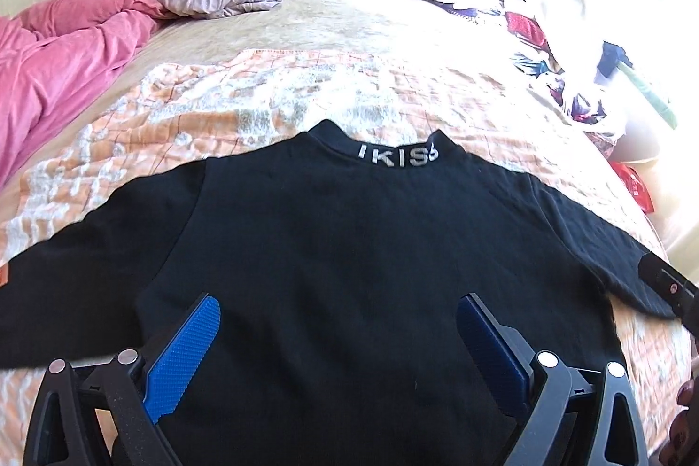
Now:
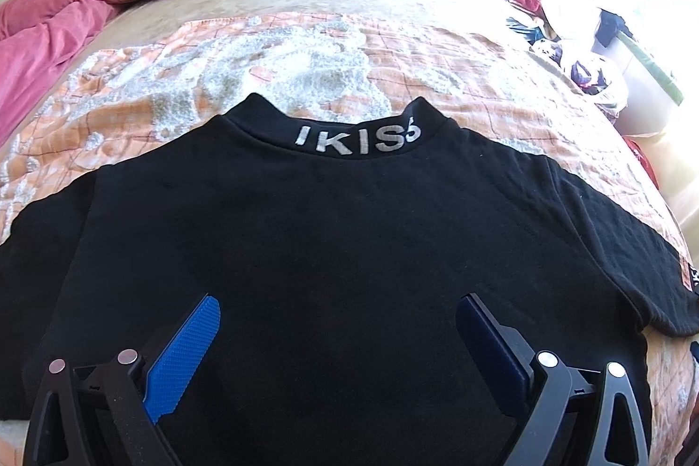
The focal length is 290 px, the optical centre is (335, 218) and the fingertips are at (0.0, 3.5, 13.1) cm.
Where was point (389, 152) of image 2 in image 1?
[418, 166]
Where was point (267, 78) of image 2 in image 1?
[325, 107]
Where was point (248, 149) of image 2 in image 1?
[327, 156]
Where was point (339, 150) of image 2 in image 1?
[386, 162]
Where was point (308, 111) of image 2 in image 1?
[360, 135]
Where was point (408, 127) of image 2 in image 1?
[430, 149]
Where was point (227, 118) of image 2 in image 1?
[312, 134]
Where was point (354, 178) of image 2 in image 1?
[396, 180]
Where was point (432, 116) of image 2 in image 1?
[447, 143]
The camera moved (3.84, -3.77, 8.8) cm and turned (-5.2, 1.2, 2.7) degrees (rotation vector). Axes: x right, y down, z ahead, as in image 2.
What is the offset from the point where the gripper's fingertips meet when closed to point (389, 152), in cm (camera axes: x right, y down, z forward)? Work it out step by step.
In image 1: (418, 166)
Lens distortion: too large to triangulate
Depth ≈ 19.1 cm
Right of the camera ≈ 3.7 cm
Down from the camera ≈ -4.5 cm
From the fingertips = (right, down, depth) − fingertips = (3.7, -4.5, 19.1) − (0.0, 3.5, 13.1) = (3.7, -8.0, 6.0) cm
Would closing now pinch that exact spot? no
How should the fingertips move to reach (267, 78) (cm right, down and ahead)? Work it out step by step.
In image 1: (325, 107)
Lens distortion: too large to triangulate
Depth ≈ 24.9 cm
Right of the camera ≈ -6.5 cm
Down from the camera ≈ -13.3 cm
From the fingertips = (right, down, depth) − fingertips = (-6.5, -13.3, 24.9) − (0.0, 3.5, 13.1) = (-6.5, -16.8, 11.8) cm
Would closing now pinch that exact spot? no
